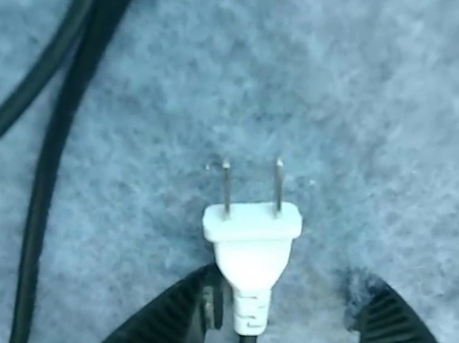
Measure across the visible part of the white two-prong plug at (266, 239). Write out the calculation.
Actual span ≈ 2.2 cm
Opposite edges: (215, 256), (300, 229)
Apparent span = √((300 - 215)² + (256 - 229)²) = 89 px
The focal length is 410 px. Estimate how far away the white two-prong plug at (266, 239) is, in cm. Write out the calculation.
Depth = focal length · actual span / apparent span = 410 · 2.2 / 89 = 10.1 cm
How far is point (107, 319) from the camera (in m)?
0.123
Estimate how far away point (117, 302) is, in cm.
12.0
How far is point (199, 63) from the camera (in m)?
0.095
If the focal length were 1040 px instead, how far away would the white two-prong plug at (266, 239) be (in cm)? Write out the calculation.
Depth = focal length · actual span / apparent span = 1040 · 2.2 / 89 = 25.7 cm
